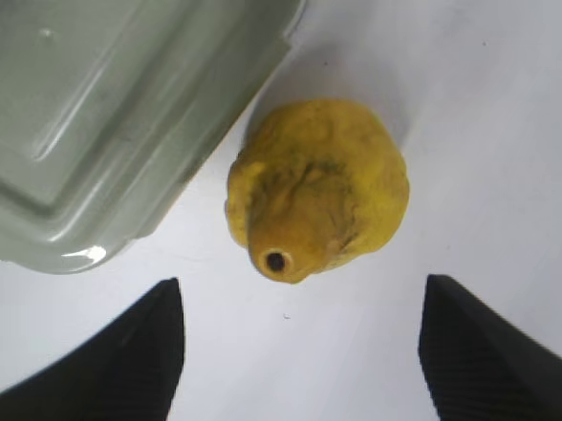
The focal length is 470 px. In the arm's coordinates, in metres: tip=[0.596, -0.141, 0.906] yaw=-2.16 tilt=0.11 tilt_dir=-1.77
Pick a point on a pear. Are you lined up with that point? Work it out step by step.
Pear: at (321, 191)
Going straight down, the gripper lands at: (296, 279)
Offset right in the picture: about 0.011 m
Offset up in the picture: about 0.020 m
Picture right, in the arm's axes = (cos(yaw), sin(yaw)) = (cos(-2.16), sin(-2.16)) = (-0.556, -0.831)
Picture up, in the arm's axes = (-sin(yaw), cos(yaw)) = (0.831, -0.556)
Move = offset right * picture right + offset up * picture up = 0.011 * (-0.556, -0.831) + 0.020 * (0.831, -0.556) = (0.011, -0.020) m
Target = tip + move = (0.596, -0.141) + (0.011, -0.020) = (0.607, -0.161) m
Length of the move = sqrt(0.011^2 + (-0.020)^2) = 0.023 m
Lined up (within 0.02 m)? 0.023 >= 0.02, so no
